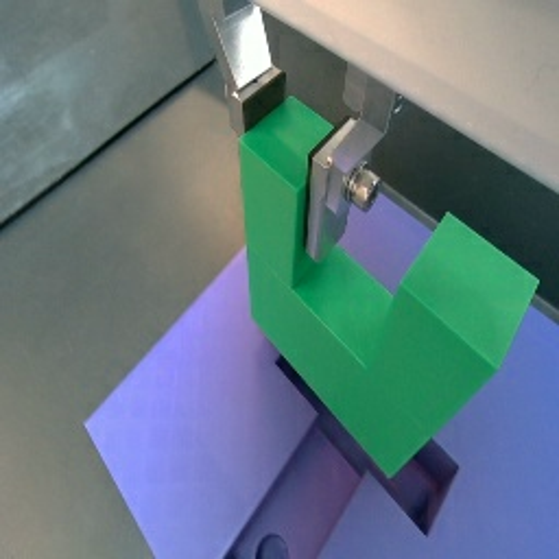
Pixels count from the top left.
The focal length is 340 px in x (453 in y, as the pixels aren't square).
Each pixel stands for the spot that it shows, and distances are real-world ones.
The point at (x=378, y=424) to the point at (x=326, y=540), how far? Tell me briefly.

~2.2 inches

What's the camera depth reading for the point at (x=295, y=256)? Tell me briefly.

Roughly 5.5 inches.

distance camera the point at (x=326, y=540)
Tell me briefly.

Somewhere near 6.7 inches.

Range to the point at (x=341, y=374)? Tell me briefly.

The depth is 6.1 inches.

What's the camera depth reading for the point at (x=466, y=308)? Tell me briefly.

The point at (x=466, y=308) sits about 3.8 inches away.

how far is it the point at (x=341, y=374) to the point at (x=295, y=256)
Tell me briefly.

They're about 1.9 inches apart.

Looking at this photo, what's the depth of the point at (x=68, y=302)? Tell me briefly.

It's 11.8 inches away.

